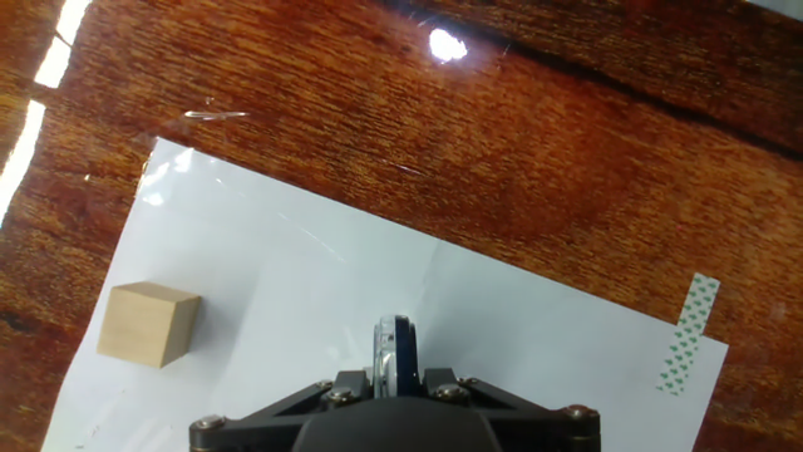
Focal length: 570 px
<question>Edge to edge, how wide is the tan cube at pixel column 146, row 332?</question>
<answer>Around 0.040 m.</answer>
